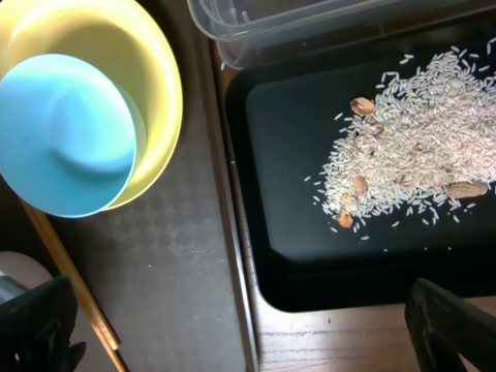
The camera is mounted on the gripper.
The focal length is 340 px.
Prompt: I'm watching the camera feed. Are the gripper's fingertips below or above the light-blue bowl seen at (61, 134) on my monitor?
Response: Below

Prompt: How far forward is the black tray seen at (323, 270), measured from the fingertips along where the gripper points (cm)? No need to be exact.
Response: 16 centimeters

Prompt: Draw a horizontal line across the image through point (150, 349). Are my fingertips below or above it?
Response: Above

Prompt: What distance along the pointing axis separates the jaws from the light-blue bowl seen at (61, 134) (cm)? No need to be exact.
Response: 21 centimeters

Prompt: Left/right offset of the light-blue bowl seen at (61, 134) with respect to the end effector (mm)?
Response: 156 millimeters left

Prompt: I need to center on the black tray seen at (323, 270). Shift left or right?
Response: Right

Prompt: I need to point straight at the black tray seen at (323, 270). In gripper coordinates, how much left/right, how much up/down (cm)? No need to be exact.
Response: 7 centimeters right / 12 centimeters down

